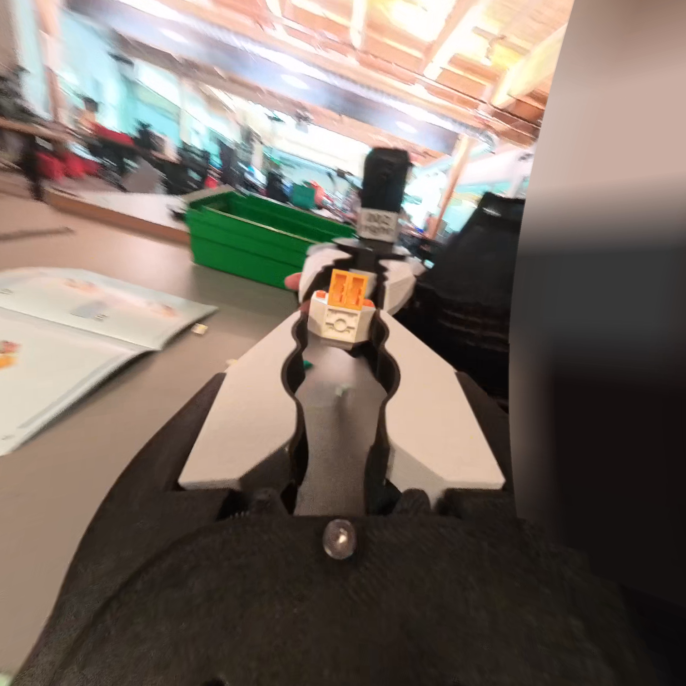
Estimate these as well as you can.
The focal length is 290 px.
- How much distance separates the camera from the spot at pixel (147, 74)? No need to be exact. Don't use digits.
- sixteen feet
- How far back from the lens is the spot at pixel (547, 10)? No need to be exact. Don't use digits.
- eleven feet
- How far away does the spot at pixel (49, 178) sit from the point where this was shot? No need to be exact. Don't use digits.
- thirteen feet
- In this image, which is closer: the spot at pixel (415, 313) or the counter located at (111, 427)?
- the counter located at (111, 427)
